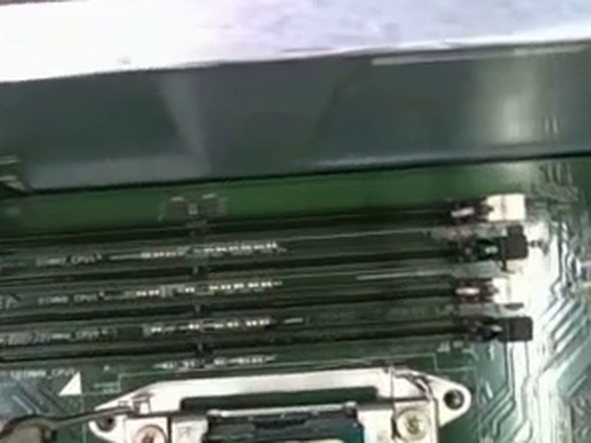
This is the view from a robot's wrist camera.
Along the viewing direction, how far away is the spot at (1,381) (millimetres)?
207 millimetres from the camera.

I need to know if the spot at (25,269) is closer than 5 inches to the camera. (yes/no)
no

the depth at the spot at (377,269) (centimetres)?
21.5 centimetres or so.

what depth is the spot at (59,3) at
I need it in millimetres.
It's about 67 millimetres away.

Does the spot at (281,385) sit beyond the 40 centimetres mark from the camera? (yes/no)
no

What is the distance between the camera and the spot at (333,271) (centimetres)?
I'd estimate 21.5 centimetres.

